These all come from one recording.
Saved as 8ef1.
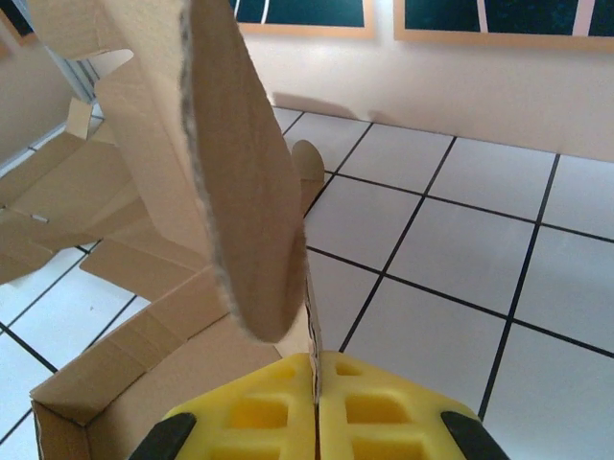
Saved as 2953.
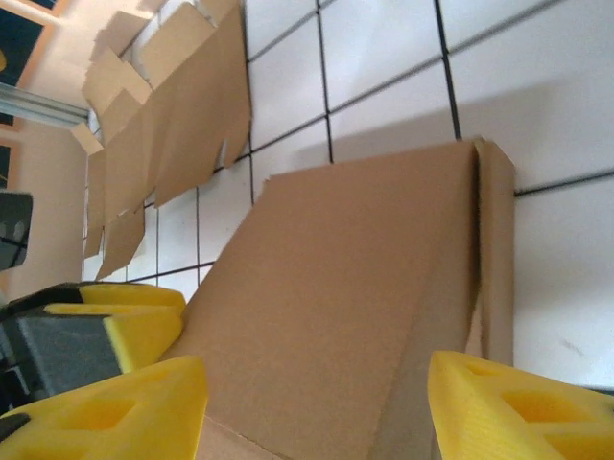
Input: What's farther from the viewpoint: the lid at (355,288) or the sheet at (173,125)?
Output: The sheet.
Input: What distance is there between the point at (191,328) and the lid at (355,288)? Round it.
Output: 10 cm.
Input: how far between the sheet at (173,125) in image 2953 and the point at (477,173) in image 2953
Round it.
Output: 42 cm.
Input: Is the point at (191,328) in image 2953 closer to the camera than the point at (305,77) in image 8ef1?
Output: Yes.
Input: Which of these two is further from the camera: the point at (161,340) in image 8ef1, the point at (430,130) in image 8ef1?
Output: The point at (430,130) in image 8ef1.
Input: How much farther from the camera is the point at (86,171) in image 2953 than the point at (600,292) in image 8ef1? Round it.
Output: 55 cm.
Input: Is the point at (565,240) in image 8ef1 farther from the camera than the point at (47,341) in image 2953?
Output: Yes.
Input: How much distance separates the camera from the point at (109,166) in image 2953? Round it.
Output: 64 cm.
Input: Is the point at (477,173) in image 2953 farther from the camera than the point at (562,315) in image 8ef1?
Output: No.
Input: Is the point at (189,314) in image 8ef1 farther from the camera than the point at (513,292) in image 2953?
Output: Yes.
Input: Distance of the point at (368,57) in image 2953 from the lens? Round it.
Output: 28 cm.
